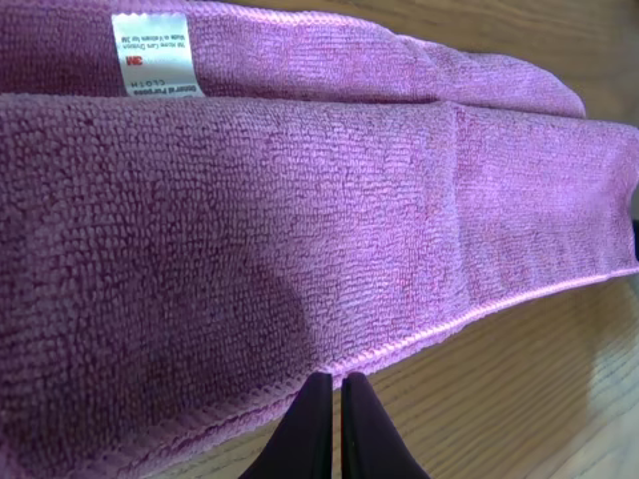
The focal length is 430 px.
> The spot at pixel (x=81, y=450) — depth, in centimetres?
7.6
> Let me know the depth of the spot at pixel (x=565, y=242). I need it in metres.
0.203
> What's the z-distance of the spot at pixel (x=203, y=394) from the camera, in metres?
0.090
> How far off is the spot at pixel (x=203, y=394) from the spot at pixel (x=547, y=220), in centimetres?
17.6
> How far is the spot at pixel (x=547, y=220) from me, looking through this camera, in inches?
7.9
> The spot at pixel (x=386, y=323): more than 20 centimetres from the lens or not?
No
